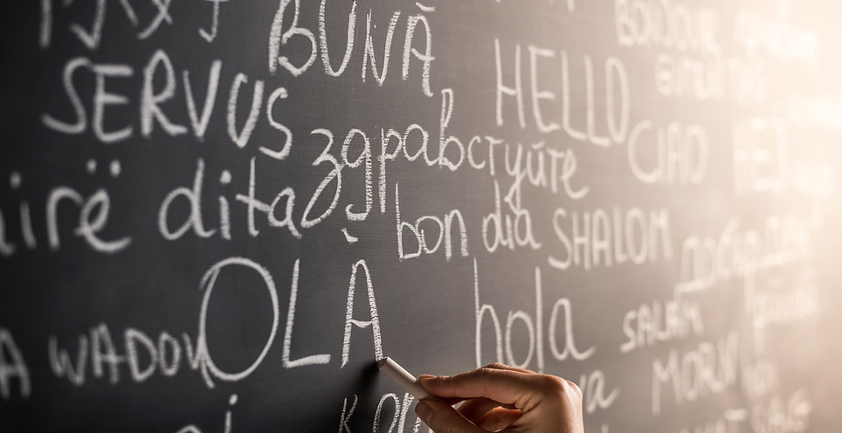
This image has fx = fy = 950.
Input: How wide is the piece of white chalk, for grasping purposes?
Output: Approximately 1.1 centimetres
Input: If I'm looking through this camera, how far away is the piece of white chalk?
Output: Approximately 67.8 centimetres
